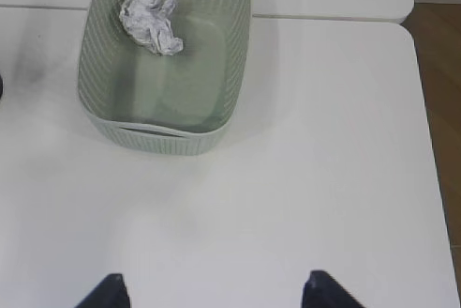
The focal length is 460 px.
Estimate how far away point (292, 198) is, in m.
0.50
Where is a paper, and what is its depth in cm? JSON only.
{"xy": [144, 14], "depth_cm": 48.8}
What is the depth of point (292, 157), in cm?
51.4
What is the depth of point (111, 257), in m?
0.47
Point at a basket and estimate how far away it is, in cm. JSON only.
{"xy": [155, 103], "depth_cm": 51.9}
